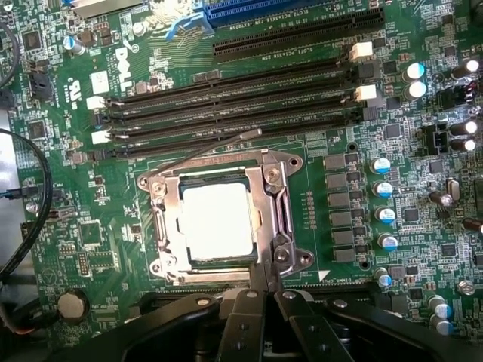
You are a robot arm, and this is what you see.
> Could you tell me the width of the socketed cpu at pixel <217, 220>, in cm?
4.3 cm.
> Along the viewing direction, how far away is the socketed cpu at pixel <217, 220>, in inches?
6.7 in.
